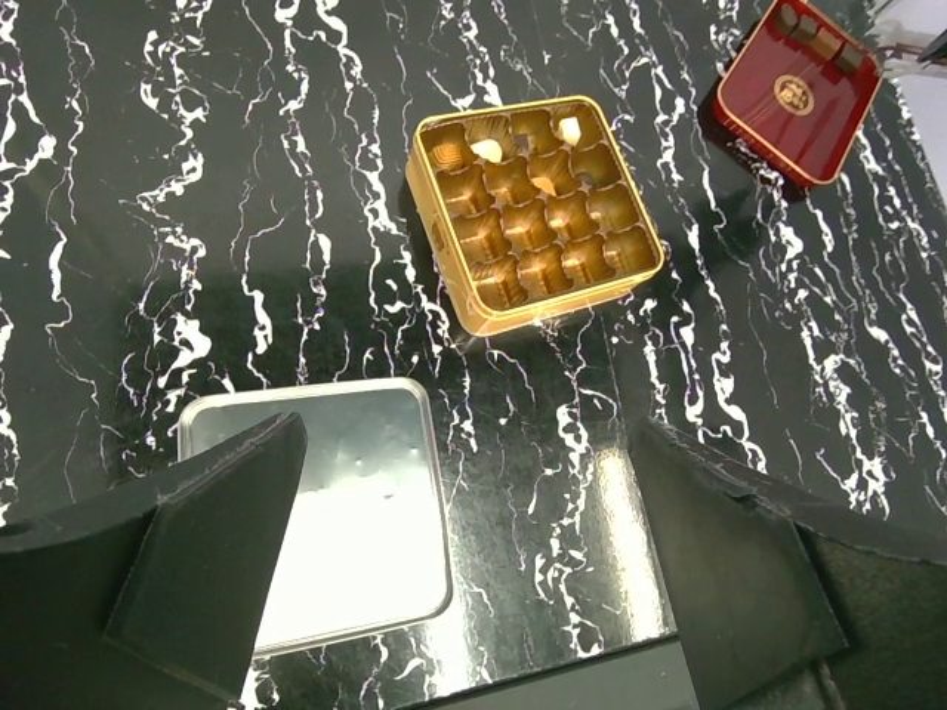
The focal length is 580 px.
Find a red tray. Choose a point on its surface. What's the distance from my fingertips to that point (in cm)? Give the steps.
Where the fingertips would meet: at (468, 435), depth ≈ 14.9 cm
Red tray: at (784, 99), depth ≈ 67.8 cm
Ahead = object depth - fingertip depth = 67.8 - 14.9 = 52.9 cm
Right of the fingertips ≈ 37.0 cm
Down from the fingertips ≈ -32.9 cm
Straight-line distance = √(ahead² + right² + down²) = √(52.9² + 37.0² + (-32.9)²) = 72.5 cm
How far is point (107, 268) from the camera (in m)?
0.436
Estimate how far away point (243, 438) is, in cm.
12.3
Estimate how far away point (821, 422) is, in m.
0.574
